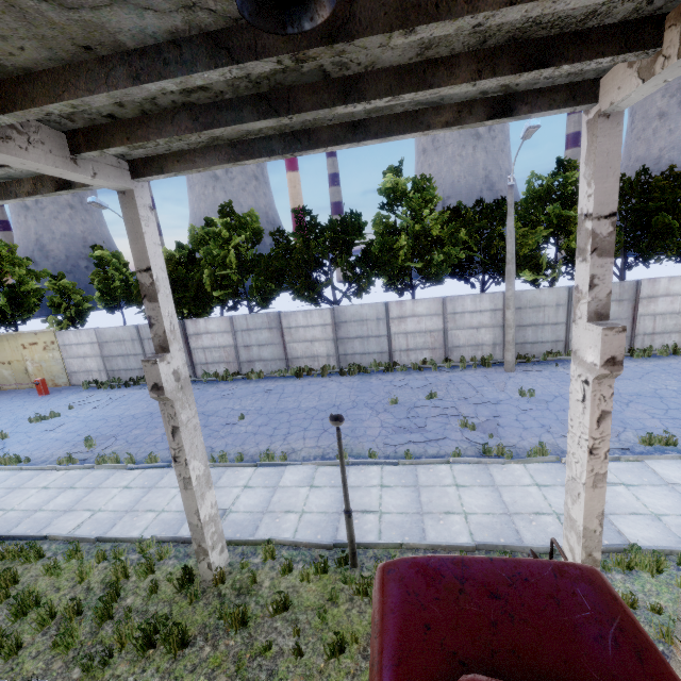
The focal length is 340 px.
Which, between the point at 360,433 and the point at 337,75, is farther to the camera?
the point at 360,433

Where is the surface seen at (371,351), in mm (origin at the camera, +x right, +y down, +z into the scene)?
(1777, 633, 19281)

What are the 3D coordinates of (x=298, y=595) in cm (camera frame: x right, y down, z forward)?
(-81, 490, 654)

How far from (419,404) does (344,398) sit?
3.50 meters

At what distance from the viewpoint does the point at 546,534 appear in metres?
7.28

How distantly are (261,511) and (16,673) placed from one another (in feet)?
15.7

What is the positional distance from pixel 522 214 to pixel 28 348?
106 ft

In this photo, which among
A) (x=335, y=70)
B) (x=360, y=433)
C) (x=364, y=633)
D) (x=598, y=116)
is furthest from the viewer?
(x=360, y=433)

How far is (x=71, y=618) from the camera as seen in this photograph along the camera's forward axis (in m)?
6.51

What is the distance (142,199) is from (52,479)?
1131 centimetres

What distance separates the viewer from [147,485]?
10.6 m

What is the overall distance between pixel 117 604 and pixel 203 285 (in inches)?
735

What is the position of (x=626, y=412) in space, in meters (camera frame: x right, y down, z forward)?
(9.92, 2.49, 11.82)

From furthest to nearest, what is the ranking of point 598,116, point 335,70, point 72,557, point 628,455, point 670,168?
point 670,168 > point 628,455 > point 72,557 > point 598,116 > point 335,70

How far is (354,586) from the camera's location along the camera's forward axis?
6590mm

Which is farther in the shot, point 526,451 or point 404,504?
point 526,451

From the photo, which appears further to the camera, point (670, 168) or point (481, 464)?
point (670, 168)

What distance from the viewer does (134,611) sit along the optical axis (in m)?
6.59

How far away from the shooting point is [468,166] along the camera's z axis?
245ft

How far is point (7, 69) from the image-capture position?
3.16 m

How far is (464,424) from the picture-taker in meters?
11.9

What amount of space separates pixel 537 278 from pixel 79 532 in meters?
22.7

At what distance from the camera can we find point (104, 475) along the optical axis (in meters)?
11.5
